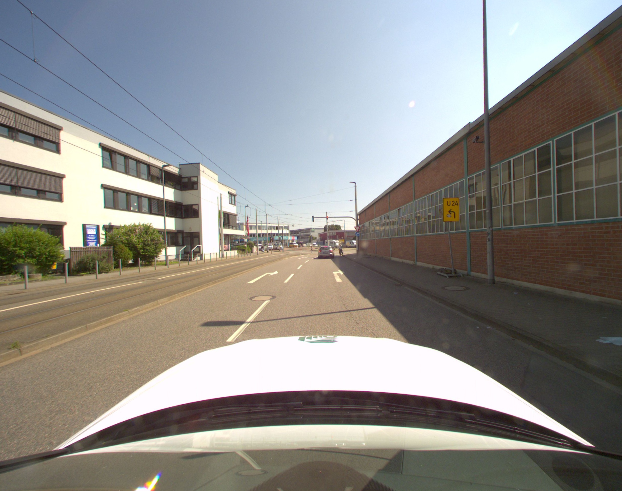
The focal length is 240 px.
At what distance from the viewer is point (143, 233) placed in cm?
2055

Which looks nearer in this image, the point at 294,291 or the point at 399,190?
the point at 294,291

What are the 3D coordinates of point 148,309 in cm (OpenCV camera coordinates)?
(-413, 162, 618)

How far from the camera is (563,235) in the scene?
5.41 meters

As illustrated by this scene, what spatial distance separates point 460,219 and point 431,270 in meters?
3.10

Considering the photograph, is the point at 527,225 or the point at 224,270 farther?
the point at 224,270

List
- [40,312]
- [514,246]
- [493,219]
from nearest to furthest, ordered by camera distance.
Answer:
1. [40,312]
2. [514,246]
3. [493,219]

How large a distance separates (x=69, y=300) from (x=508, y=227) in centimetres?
1294

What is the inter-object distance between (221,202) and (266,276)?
2620 centimetres

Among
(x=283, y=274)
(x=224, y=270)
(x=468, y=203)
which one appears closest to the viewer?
(x=468, y=203)

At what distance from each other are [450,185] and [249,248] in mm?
43215

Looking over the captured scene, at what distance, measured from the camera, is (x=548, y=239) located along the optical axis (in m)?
5.79

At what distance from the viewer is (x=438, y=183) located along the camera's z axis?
11022 millimetres

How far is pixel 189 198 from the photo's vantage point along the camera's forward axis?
2993 cm

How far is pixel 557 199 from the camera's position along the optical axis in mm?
5598

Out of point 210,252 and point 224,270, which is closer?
point 224,270

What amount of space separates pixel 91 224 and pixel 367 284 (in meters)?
22.8

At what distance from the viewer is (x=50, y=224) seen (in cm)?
1700

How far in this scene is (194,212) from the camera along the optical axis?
3562cm

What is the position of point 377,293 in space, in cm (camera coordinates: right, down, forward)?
(208, 148, 745)

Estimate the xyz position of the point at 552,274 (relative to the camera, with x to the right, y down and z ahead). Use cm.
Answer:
(585, 69, 570)

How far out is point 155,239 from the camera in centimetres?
2072

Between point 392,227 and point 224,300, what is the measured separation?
1443 centimetres
